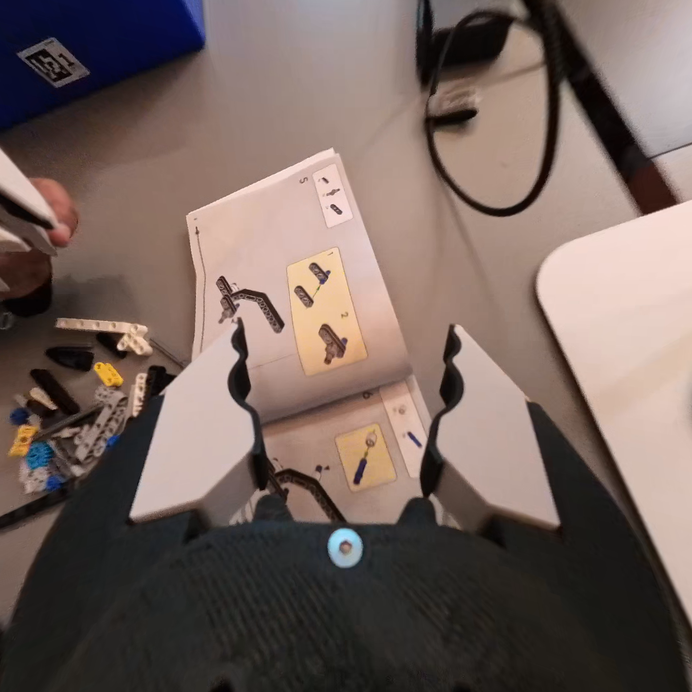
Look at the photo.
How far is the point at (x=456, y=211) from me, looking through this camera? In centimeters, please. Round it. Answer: ~19 centimeters.
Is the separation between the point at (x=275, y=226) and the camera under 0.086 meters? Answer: No.
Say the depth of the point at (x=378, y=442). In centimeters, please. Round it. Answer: ~17 centimeters.
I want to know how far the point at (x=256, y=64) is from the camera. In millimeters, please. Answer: ~252 millimeters.
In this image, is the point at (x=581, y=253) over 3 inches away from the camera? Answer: Yes.
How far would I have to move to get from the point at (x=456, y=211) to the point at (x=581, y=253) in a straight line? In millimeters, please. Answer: ~75 millimeters.
